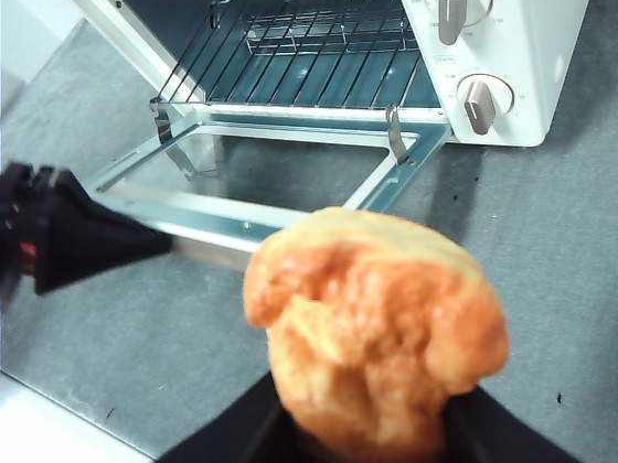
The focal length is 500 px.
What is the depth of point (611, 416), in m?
0.28
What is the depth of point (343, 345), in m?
0.08
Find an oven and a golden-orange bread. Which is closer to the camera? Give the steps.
Oven: pixel (530, 43), depth ≈ 27.6 cm
Golden-orange bread: pixel (375, 330), depth ≈ 8.0 cm
Depths: 8.0 < 27.6
Answer: golden-orange bread
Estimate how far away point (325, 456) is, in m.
0.08
